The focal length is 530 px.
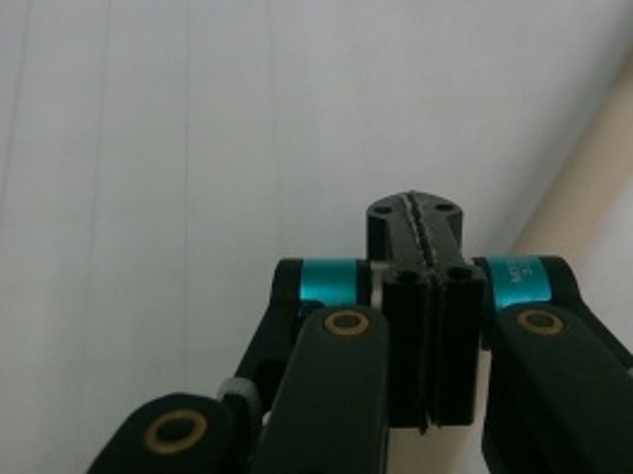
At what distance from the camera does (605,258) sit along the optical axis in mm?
124

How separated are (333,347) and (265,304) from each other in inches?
2.65

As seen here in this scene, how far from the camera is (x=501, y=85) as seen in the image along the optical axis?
0.467 ft

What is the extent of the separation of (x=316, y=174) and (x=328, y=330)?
7.8 centimetres

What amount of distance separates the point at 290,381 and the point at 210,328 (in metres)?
0.07

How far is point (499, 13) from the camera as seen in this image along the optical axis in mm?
151

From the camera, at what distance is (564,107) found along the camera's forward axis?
139 millimetres

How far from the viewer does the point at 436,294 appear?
7.1cm

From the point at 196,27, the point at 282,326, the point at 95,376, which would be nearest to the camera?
the point at 282,326

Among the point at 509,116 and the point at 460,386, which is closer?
the point at 460,386

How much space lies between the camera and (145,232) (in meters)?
0.14

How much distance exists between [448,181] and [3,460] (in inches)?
4.79

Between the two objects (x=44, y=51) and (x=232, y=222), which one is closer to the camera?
(x=232, y=222)

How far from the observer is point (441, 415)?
0.07 m

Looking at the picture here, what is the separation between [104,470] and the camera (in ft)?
0.17

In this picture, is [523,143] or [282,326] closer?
[282,326]

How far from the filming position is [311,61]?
149mm

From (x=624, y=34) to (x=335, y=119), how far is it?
0.294 ft

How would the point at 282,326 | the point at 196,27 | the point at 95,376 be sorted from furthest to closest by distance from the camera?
1. the point at 196,27
2. the point at 95,376
3. the point at 282,326

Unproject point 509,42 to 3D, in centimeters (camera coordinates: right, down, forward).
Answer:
(5.6, -5.7, 14.7)

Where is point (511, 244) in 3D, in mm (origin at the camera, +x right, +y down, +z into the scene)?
(47, 2, 124)

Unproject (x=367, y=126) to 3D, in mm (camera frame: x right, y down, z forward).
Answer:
(14, -30, 141)

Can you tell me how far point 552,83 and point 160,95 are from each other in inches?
4.35
